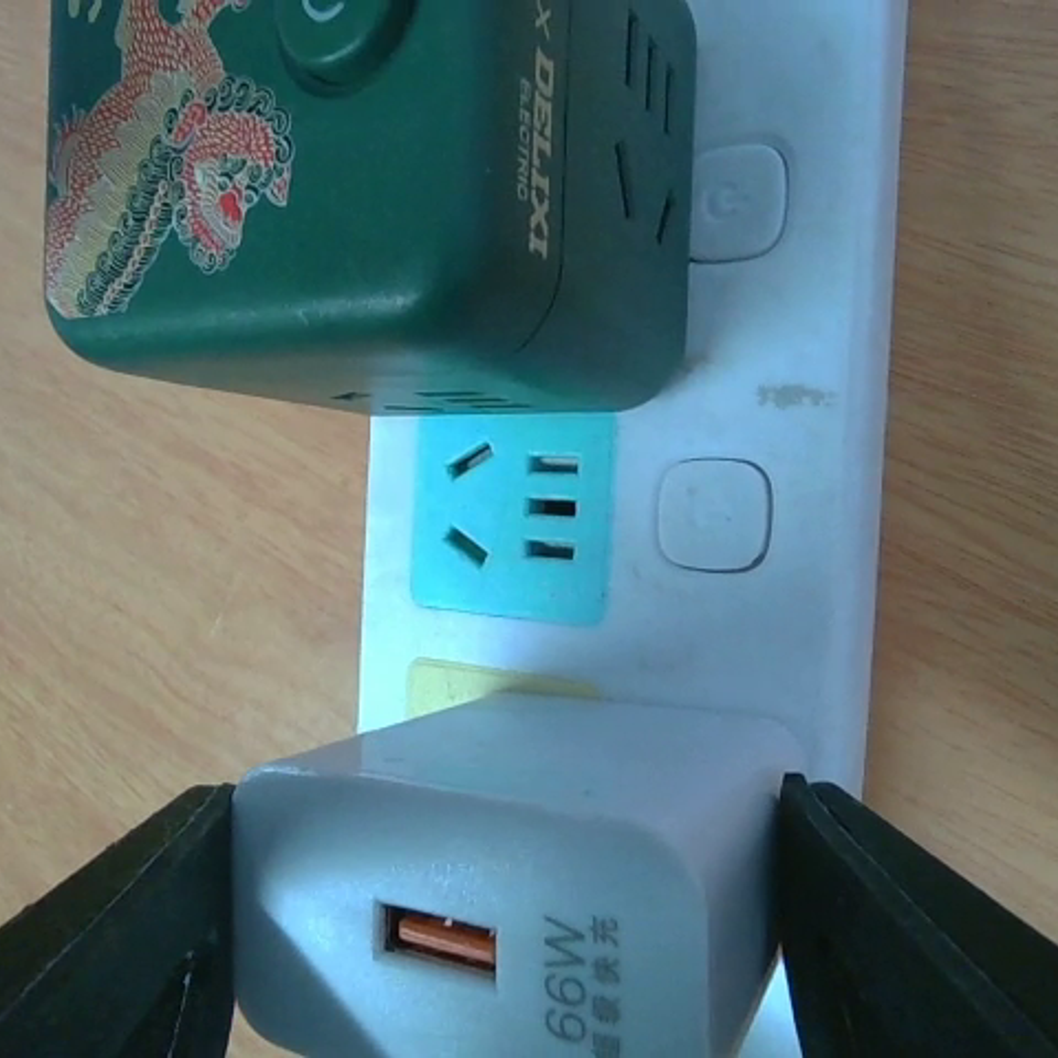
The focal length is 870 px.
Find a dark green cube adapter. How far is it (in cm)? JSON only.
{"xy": [386, 208], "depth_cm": 7.0}
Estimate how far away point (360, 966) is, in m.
0.081
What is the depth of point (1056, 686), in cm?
12.3
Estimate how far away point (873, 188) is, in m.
0.107
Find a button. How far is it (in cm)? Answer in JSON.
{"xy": [739, 181], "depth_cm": 11.4}
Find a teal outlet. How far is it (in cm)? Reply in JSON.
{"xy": [514, 505], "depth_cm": 13.0}
